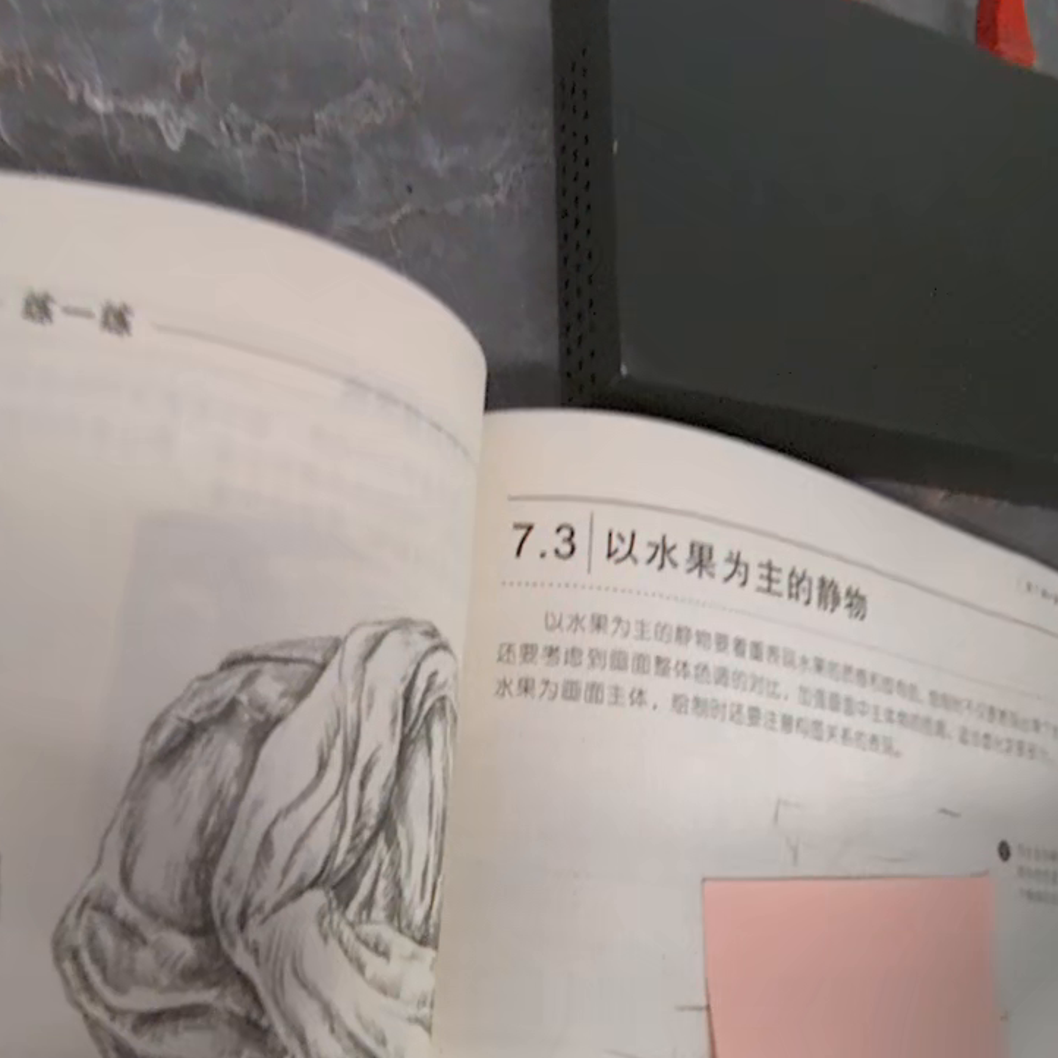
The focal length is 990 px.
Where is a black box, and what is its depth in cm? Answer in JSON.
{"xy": [855, 277], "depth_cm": 21.6}
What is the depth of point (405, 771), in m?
0.147
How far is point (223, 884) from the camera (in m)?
0.131
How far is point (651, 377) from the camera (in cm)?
19.0
